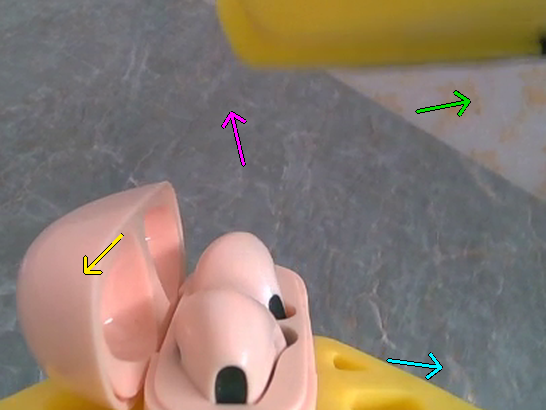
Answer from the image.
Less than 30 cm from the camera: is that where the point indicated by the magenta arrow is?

no

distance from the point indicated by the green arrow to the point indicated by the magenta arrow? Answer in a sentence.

It's about 31.7 cm.

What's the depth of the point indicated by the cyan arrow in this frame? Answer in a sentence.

I'd say 38.5 cm.

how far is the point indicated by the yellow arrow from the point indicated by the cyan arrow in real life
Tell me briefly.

About 37.1 cm, straight-line.

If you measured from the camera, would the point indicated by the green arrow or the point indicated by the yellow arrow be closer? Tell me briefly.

Looks like the point indicated by the yellow arrow.

